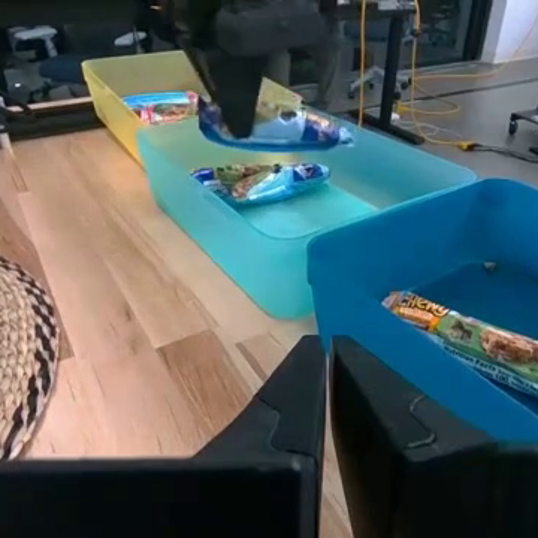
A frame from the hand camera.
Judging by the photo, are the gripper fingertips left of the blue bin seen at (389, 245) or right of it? left
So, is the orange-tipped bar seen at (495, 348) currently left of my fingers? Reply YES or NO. NO
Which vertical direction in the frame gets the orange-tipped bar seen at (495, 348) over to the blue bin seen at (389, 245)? up
